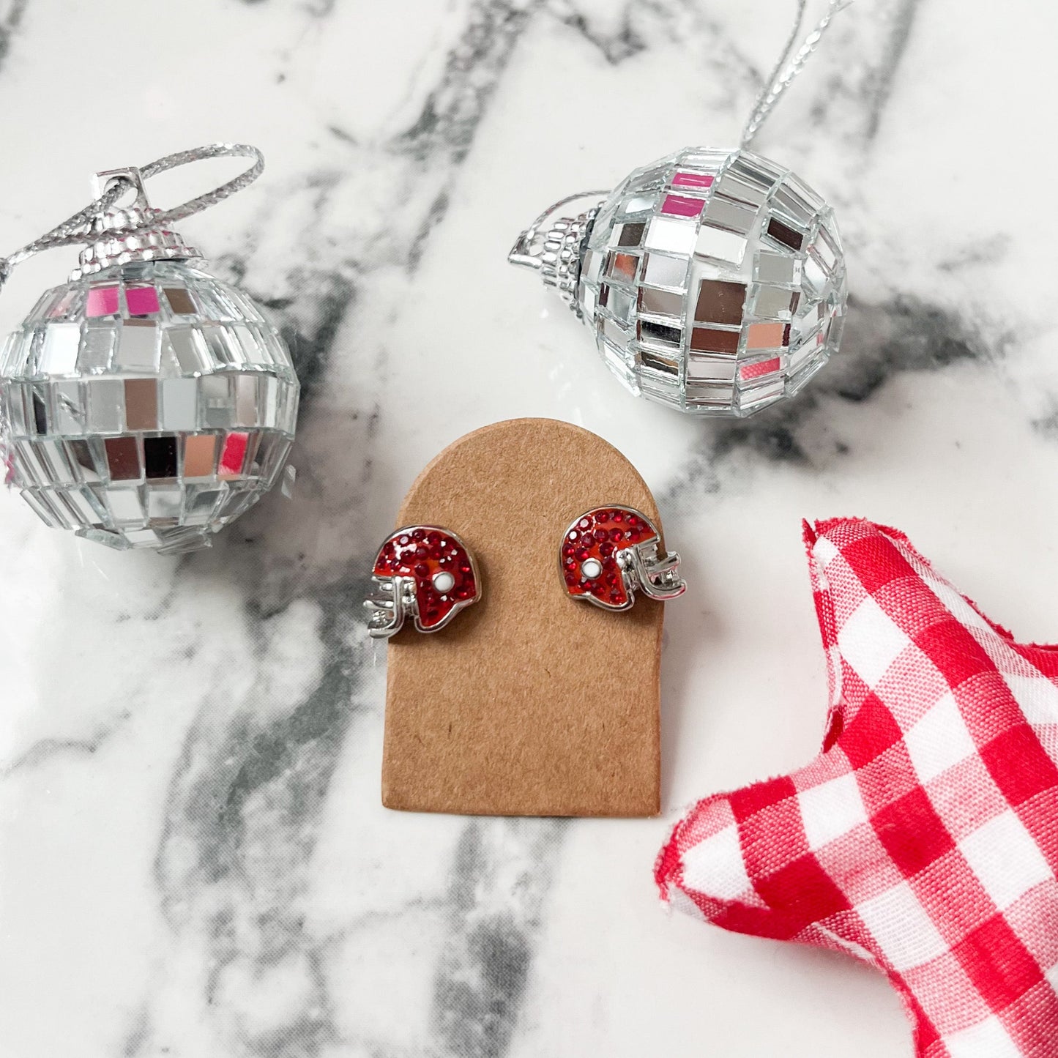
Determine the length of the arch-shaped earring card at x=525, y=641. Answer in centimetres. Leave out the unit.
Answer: 4.9
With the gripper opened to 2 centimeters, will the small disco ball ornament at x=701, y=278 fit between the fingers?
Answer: No
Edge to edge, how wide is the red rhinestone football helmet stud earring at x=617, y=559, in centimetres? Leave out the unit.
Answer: 1.6
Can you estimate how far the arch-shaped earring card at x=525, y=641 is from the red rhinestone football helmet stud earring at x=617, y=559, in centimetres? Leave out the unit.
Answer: 1.6
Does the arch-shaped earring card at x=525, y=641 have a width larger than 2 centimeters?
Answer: Yes
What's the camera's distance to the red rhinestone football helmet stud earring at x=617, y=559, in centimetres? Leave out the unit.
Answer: 18.4
